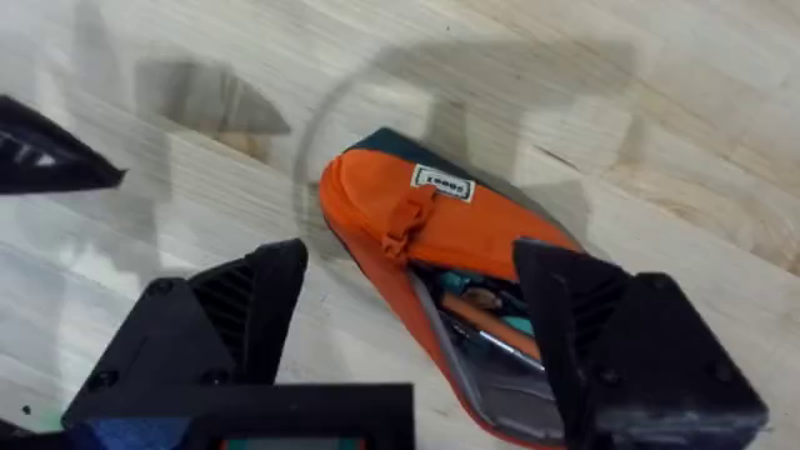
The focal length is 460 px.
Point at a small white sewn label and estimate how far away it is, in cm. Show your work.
Location: (454, 186)
Edge pixels: (412, 174), (474, 191)
Size in the image = √((474 - 412)² + (191 - 174)²) = 64 px
Actual size ≈ 3.8 cm
Depth = focal length × actual size / size in the image = 460 × 3.8 / 64 = 27.3 cm
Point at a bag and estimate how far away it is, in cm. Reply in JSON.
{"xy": [429, 225], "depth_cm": 23.1}
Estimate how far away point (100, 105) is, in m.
0.306
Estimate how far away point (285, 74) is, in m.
0.298
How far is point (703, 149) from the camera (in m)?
0.300
